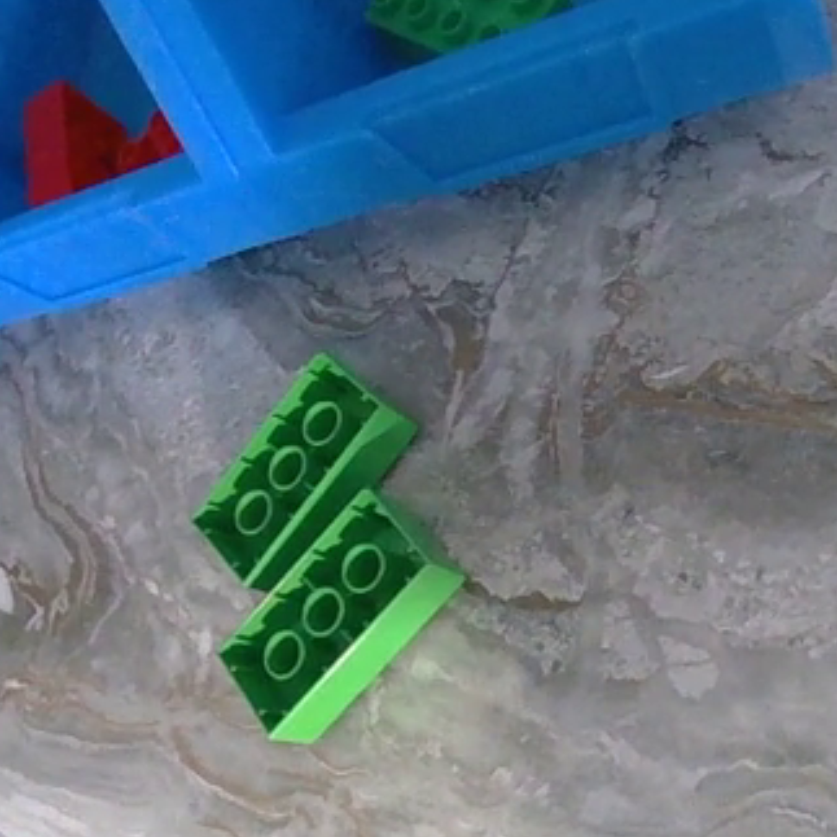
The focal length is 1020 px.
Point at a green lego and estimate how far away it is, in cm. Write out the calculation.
Location: (377, 576)
Edges: (254, 712), (419, 529)
Size in the image = √((419 - 254)² + (712 - 529)²) = 246 px
Actual size ≈ 6.6 cm
Distance from the camera = focal length × actual size / size in the image = 1020 × 6.6 / 246 = 27.4 cm
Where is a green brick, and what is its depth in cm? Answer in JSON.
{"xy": [444, 1], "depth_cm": 30.3}
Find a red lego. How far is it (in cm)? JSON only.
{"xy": [71, 141], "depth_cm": 35.7}
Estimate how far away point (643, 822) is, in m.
0.235
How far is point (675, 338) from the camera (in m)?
0.265
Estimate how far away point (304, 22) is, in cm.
29.0
